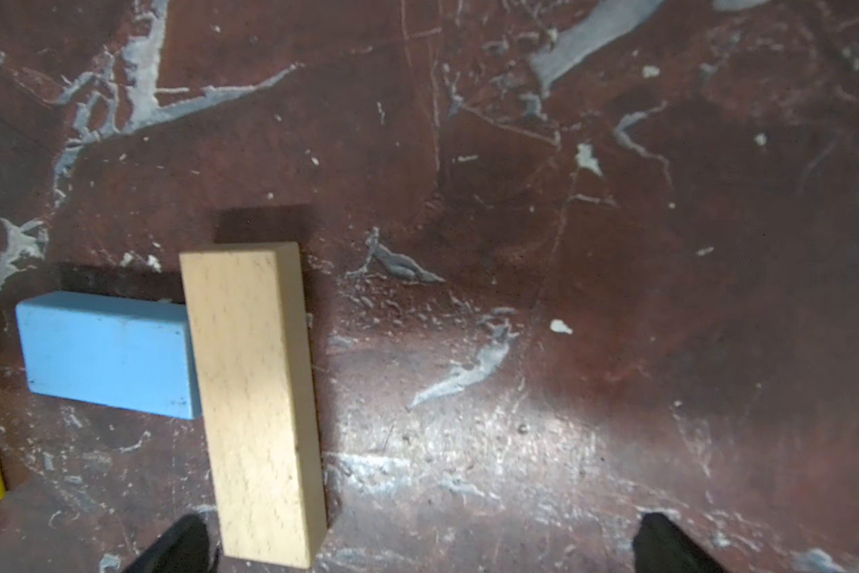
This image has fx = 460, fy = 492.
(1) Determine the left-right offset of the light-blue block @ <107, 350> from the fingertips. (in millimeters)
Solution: Left: 94 mm
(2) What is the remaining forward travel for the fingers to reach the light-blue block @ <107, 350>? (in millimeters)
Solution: 50 mm
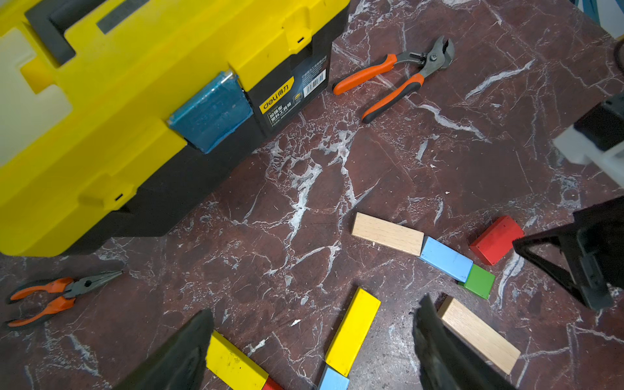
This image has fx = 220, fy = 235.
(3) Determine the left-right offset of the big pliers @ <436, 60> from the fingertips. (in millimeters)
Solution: Right: 193 mm
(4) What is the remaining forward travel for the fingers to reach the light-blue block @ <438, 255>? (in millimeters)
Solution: 154 mm
